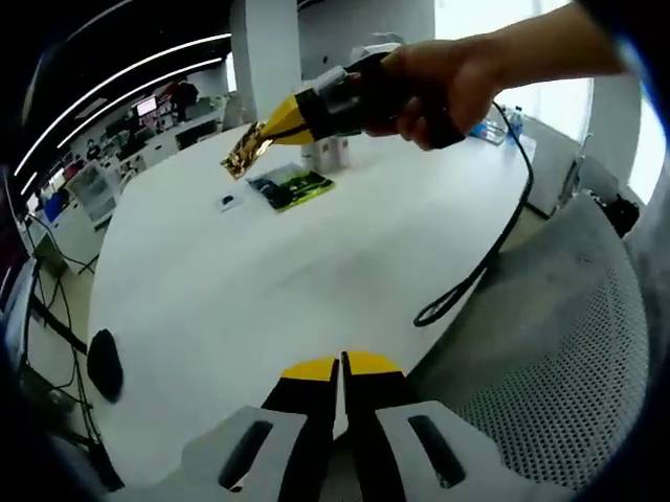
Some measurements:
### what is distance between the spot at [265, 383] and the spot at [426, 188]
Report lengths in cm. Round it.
38 centimetres

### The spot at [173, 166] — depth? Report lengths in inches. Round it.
24 inches

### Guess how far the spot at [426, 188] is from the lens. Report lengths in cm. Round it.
37 centimetres

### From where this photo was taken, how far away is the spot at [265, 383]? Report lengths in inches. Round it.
6 inches

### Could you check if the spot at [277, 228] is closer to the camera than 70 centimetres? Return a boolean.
true

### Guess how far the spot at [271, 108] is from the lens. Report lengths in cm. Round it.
237 centimetres

